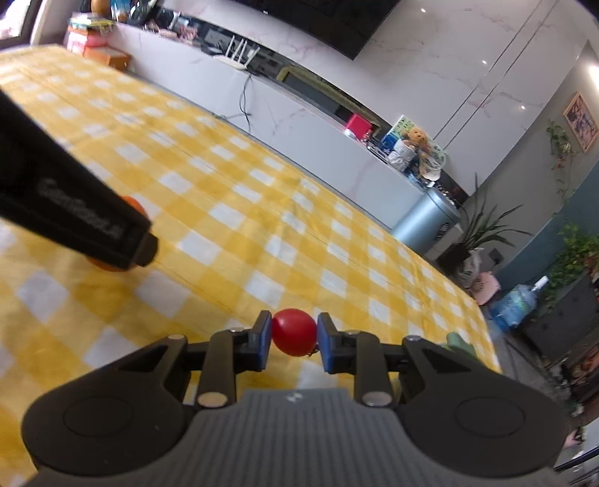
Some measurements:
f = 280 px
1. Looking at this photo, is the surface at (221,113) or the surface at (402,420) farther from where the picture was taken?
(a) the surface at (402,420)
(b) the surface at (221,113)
(b) the surface at (221,113)
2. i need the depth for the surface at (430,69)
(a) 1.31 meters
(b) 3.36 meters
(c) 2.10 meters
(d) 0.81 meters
(a) 1.31 meters
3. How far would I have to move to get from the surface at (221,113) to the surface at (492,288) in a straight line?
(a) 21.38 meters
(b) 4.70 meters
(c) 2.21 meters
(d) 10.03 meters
(c) 2.21 meters
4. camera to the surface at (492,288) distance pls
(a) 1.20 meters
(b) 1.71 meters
(b) 1.71 meters
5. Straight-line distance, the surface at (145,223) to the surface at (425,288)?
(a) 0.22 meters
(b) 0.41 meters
(b) 0.41 meters
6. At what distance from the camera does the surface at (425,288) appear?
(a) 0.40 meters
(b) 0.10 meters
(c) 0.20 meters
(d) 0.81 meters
(a) 0.40 meters
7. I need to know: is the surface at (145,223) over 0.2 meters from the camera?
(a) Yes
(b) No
(b) No
